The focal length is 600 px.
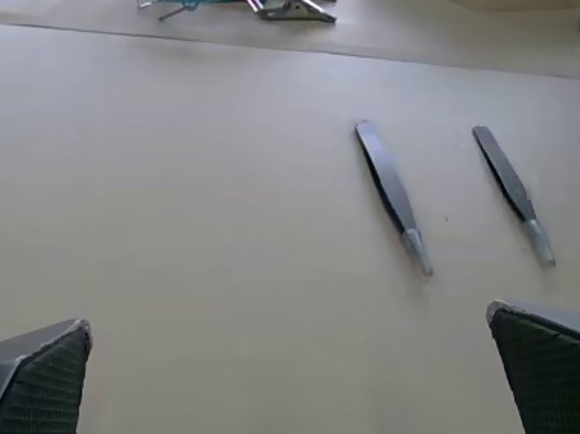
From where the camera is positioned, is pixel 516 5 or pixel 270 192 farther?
pixel 516 5

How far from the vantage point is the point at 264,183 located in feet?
0.790

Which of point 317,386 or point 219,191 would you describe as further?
point 219,191

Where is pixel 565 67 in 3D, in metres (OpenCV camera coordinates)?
(0.167, -0.090, 0.388)

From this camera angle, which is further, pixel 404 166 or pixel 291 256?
pixel 404 166

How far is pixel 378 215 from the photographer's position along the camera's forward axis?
23.0 centimetres

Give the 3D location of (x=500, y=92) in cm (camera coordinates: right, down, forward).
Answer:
(11.4, -6.7, 34.5)

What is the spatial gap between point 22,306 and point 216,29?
0.913 feet

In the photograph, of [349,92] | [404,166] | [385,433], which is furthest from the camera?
[349,92]

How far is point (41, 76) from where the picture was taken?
31.4 centimetres

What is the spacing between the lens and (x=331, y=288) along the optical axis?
0.192 m

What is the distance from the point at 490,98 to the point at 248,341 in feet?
0.744

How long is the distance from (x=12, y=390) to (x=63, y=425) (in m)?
0.019

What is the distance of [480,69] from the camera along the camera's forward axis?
37.4 cm

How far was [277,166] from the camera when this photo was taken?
25.3 centimetres

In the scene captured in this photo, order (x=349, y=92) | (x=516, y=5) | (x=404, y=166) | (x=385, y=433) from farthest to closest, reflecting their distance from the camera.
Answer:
1. (x=516, y=5)
2. (x=349, y=92)
3. (x=404, y=166)
4. (x=385, y=433)

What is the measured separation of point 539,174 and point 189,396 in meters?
0.189

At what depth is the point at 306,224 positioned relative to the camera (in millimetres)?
221

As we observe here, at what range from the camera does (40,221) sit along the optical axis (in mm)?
205

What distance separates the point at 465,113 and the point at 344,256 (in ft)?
0.471

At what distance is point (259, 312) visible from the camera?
179 millimetres

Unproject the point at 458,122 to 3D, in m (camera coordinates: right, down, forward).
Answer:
(0.081, -0.045, 0.305)

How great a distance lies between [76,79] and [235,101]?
86mm
